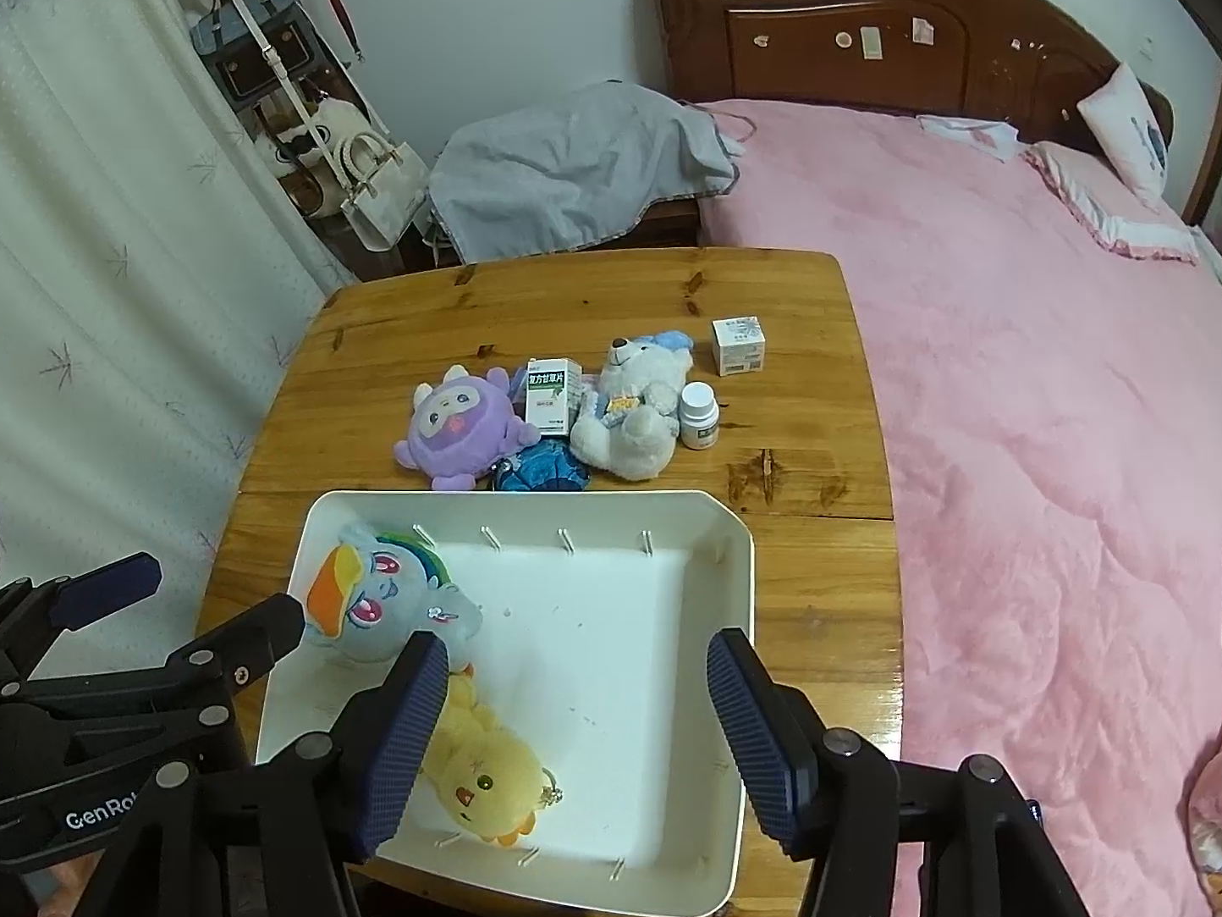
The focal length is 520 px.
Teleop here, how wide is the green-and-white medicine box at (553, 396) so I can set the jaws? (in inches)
1.7 in.
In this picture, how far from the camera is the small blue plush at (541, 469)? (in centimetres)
39.3 cm.
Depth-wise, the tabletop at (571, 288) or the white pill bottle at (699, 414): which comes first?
The white pill bottle.
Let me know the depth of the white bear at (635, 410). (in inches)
14.1 in.
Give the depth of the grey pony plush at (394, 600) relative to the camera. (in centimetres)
33.8 cm.
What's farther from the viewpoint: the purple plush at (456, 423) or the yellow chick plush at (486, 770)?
The purple plush.
